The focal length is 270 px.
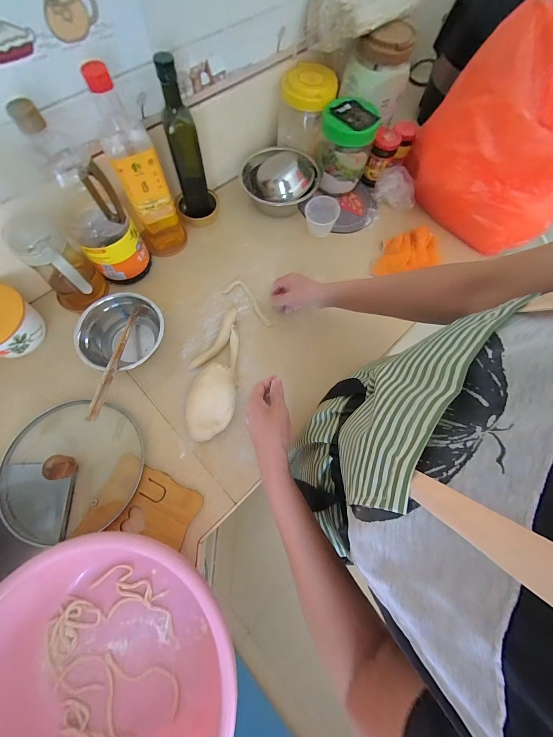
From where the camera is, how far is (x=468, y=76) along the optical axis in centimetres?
47.7

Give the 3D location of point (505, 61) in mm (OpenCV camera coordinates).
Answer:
(341, -460, 412)

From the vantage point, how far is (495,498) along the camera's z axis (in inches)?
5.70

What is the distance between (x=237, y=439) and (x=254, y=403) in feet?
0.490

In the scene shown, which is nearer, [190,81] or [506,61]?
[506,61]

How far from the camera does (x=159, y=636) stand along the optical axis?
37.5 centimetres

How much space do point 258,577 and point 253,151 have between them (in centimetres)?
147.5

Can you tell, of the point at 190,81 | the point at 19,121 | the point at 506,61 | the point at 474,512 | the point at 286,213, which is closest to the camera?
the point at 474,512

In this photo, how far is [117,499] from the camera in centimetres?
42.8

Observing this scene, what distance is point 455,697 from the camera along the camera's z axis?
134 millimetres

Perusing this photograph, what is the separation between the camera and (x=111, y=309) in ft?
1.607

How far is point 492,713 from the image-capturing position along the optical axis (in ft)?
0.390

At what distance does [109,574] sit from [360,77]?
1.033 m

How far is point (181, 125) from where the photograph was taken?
1.507 ft

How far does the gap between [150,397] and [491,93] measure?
76.1cm

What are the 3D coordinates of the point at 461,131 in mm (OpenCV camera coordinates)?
(330, -425, 490)

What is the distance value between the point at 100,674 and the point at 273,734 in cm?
99.7

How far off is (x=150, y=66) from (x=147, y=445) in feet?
2.040

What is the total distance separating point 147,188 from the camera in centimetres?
47.5

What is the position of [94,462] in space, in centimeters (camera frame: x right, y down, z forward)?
(-32.1, 16.4, 45.1)

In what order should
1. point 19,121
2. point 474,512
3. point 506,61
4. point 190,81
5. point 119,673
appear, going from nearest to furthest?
point 474,512 → point 19,121 → point 119,673 → point 506,61 → point 190,81

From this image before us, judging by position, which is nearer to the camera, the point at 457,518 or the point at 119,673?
the point at 457,518

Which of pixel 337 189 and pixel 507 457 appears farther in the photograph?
pixel 337 189
